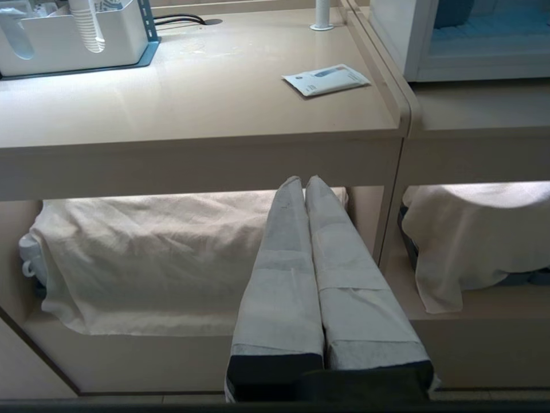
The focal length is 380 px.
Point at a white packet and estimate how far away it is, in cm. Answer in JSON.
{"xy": [331, 79], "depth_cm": 62.4}
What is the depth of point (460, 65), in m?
0.563
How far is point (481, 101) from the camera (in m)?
0.549
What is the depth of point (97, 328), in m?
0.869
